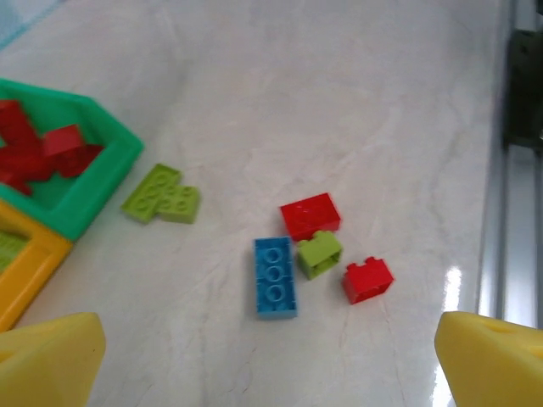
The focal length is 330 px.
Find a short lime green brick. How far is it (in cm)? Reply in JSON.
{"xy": [319, 252], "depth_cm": 26.5}
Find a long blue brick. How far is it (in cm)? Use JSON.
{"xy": [277, 278], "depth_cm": 27.3}
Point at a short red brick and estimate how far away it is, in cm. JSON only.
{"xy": [367, 280], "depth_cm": 25.0}
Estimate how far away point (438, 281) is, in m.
0.276
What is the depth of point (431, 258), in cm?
28.7
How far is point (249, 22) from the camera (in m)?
0.507
